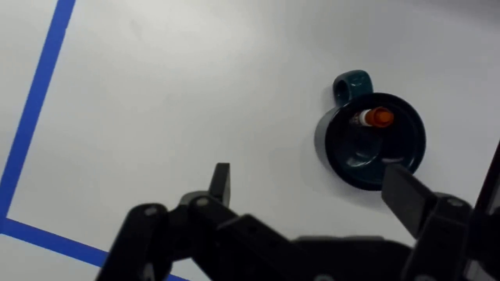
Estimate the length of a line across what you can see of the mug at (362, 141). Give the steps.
Real size ≈ 10.0 cm
Edge pixels: (338, 175), (396, 96)
Apparent size = √((396 − 338)² + (175 − 96)²) = 98 px
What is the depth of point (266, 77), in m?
0.387
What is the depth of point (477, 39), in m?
0.376
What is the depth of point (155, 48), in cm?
39.0
